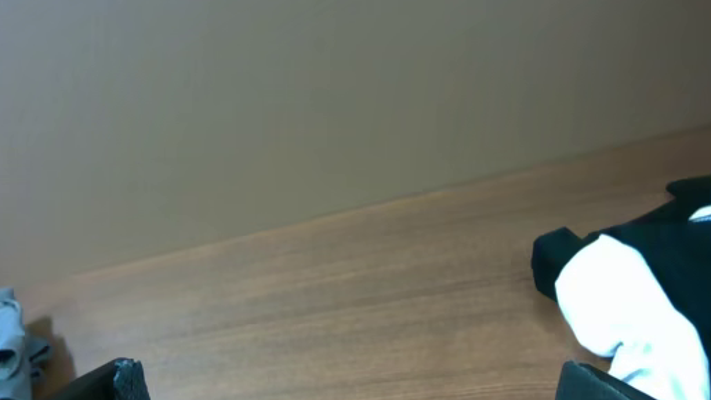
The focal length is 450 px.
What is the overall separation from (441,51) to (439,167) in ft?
0.49

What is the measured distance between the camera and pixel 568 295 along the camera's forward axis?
320 millimetres

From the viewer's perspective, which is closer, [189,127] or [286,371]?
[286,371]

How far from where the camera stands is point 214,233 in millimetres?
693

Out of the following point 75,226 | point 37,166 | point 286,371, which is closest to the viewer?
point 286,371

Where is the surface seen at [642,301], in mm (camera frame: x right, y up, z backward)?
(183, -65, -282)

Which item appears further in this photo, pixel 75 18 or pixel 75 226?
pixel 75 226

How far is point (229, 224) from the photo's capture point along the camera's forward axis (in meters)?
0.68

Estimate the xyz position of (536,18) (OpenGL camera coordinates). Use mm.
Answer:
(203, 203, -510)

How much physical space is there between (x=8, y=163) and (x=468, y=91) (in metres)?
0.68

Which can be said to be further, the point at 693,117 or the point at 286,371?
the point at 693,117

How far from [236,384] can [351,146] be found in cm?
33.5

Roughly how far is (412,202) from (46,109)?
20.67 inches

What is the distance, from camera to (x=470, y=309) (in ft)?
1.25

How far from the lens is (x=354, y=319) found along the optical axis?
41.7 centimetres

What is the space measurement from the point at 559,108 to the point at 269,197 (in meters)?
0.40

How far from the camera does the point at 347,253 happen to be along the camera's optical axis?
1.765 ft

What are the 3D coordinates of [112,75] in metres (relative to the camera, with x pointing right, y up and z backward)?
(-0.320, 0.164, -0.590)

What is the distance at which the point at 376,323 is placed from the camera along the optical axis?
0.40 metres

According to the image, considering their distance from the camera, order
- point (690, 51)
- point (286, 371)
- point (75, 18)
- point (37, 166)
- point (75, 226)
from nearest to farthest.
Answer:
point (286, 371) → point (690, 51) → point (75, 18) → point (37, 166) → point (75, 226)

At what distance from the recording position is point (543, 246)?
35.9cm

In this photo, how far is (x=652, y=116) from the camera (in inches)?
21.56

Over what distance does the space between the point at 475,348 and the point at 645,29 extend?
1.359ft
